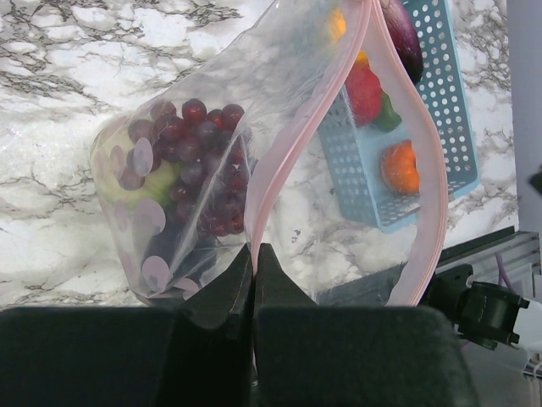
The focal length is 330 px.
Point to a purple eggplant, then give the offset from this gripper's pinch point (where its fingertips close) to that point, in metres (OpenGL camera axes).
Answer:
(402, 35), offset (0.181, 0.251, -0.294)

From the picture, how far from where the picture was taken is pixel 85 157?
34.6 centimetres

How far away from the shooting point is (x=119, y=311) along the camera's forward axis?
0.108 ft

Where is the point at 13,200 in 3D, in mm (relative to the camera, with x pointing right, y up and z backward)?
(-256, 7, -322)

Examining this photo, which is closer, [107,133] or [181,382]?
[181,382]

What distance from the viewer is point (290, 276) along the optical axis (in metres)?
0.459

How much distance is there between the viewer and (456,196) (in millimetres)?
472

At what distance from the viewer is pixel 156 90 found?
1.223 ft

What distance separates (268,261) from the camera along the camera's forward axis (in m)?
0.116

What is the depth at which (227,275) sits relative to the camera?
0.335ft

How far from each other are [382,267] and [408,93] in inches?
16.79

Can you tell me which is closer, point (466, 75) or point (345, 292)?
point (345, 292)

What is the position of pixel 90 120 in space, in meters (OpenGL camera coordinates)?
(-0.193, 0.091, -0.346)

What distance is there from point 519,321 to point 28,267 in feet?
1.916

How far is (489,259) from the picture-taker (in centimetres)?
64.5

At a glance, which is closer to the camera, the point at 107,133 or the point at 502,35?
the point at 107,133

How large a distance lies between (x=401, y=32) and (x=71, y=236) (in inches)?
18.72

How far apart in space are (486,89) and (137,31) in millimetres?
608
